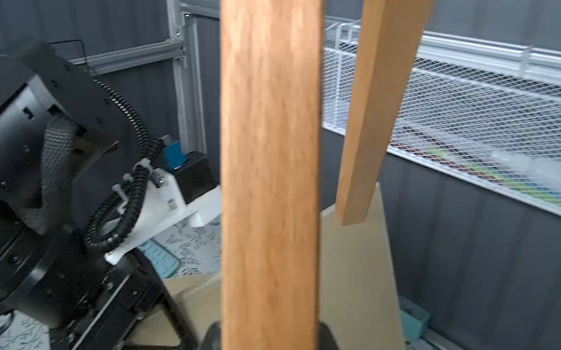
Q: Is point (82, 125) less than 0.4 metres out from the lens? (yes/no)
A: yes
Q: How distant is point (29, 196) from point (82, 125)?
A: It's about 0.043 metres.
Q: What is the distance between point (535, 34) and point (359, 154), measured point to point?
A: Close to 0.354 metres.
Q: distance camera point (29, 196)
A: Approximately 0.180 metres.
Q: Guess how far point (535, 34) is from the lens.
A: About 0.403 metres.
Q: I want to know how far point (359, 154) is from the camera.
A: I'd estimate 0.187 metres.
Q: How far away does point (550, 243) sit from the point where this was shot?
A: About 0.508 metres from the camera.
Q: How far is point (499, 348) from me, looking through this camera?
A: Somewhere near 0.614 metres.
